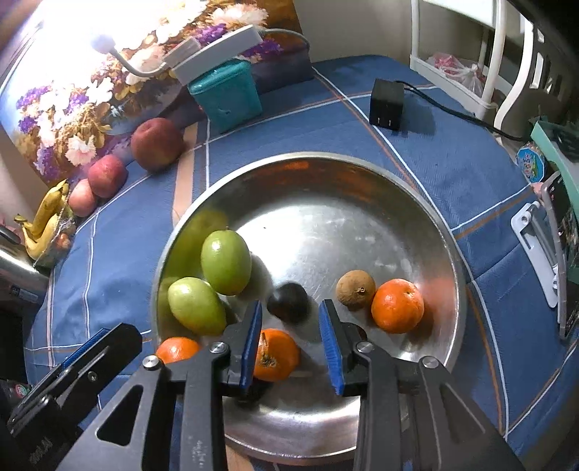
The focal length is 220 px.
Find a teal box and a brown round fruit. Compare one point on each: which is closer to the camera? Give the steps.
Teal box: at (226, 94), depth: about 21.2 cm
Brown round fruit: at (355, 290), depth: about 13.1 cm
Depths: 13.1 < 21.2
Answer: brown round fruit
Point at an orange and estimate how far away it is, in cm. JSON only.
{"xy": [397, 305], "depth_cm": 11.6}
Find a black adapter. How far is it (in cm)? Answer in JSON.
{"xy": [386, 105], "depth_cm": 18.0}
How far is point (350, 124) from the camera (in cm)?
21.9
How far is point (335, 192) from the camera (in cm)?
17.6
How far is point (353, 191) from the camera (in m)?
0.169
